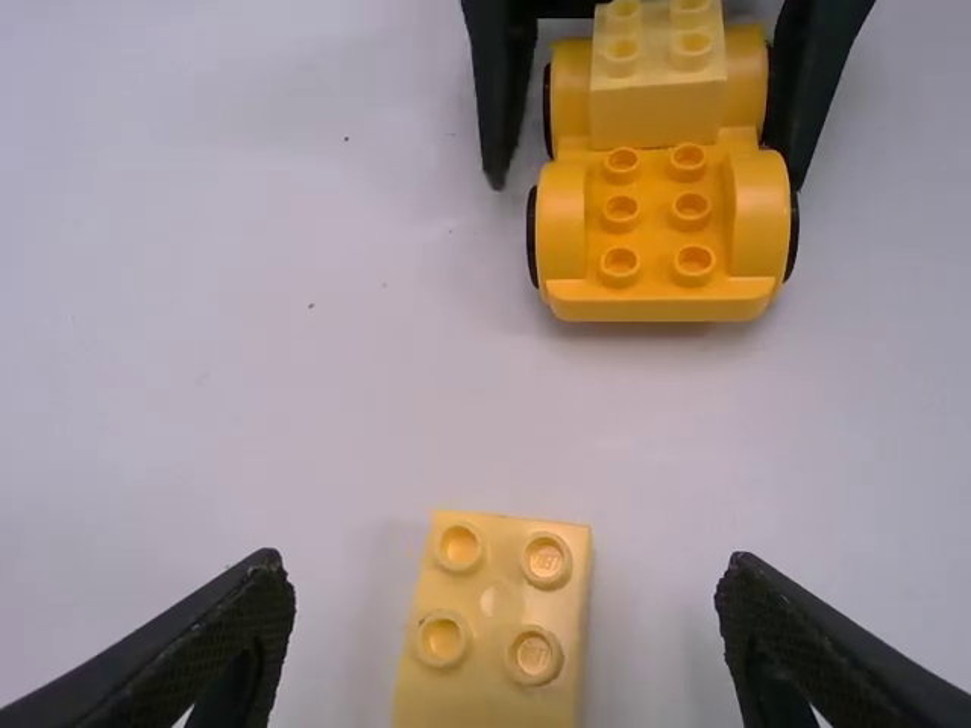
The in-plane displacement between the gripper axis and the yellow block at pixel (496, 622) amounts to 1 millimetre to the left and 16 millimetres down.
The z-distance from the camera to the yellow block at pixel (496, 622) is 107 millimetres.
